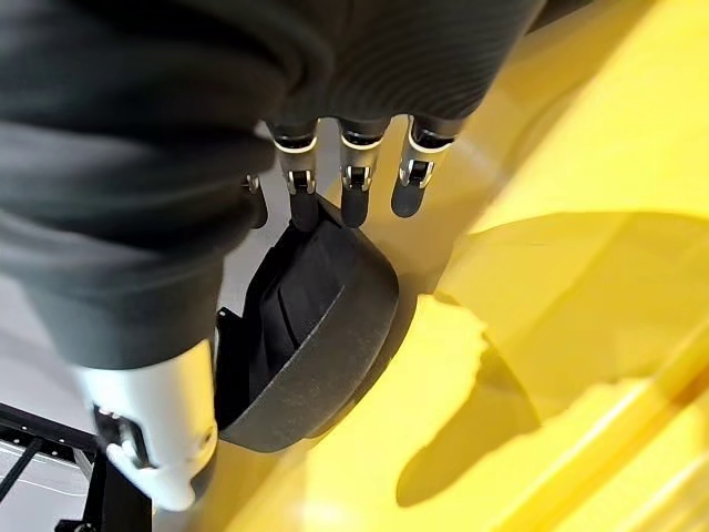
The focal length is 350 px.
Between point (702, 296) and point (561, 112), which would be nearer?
point (702, 296)

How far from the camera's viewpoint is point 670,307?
0.113 metres

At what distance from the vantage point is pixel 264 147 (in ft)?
0.201

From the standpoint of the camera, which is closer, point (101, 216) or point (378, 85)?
point (101, 216)

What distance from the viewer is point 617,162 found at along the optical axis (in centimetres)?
15.4

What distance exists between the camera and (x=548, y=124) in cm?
19.8

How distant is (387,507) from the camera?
6.57 inches

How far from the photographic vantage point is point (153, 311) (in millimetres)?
60

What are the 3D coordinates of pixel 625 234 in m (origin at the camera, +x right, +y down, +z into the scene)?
(0.112, -0.019, 0.137)

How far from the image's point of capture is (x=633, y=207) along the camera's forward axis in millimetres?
139

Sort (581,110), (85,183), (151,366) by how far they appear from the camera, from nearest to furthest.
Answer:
(85,183), (151,366), (581,110)

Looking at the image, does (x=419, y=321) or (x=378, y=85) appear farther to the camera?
(x=419, y=321)

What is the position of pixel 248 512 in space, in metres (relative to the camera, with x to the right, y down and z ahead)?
(-0.067, 0.172, 0.262)

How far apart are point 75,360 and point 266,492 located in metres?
0.237

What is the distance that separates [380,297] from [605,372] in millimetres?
107

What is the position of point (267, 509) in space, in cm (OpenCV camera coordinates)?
(-4.9, 15.8, 24.5)

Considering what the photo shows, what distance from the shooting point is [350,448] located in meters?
0.207

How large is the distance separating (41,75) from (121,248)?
2.3cm

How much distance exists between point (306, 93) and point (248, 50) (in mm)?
24

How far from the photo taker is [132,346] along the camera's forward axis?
0.206 feet

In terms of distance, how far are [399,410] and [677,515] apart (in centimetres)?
11.5

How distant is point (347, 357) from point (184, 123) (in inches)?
6.39

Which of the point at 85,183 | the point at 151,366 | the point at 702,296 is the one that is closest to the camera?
the point at 85,183
